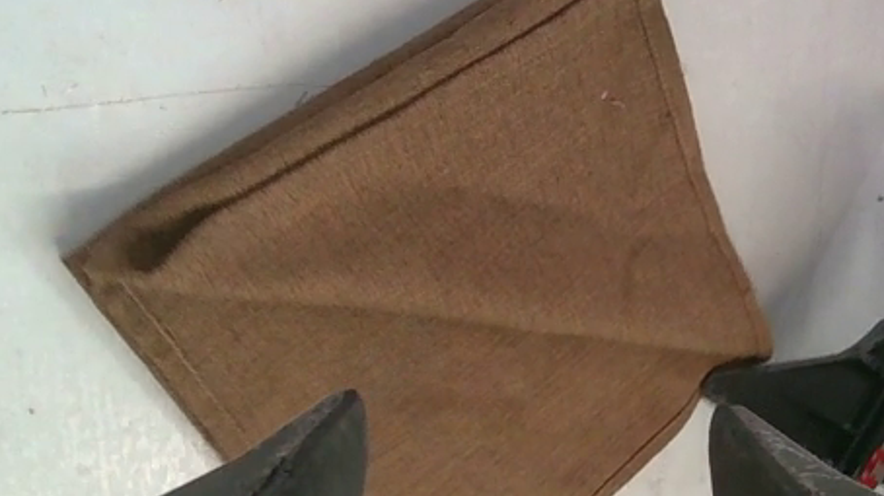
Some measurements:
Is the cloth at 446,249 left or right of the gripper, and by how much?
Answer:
For the cloth at 446,249: 36 mm left.
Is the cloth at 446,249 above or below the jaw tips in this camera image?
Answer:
The cloth at 446,249 appears above the jaw tips in the camera image.
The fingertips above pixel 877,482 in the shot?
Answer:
Yes.
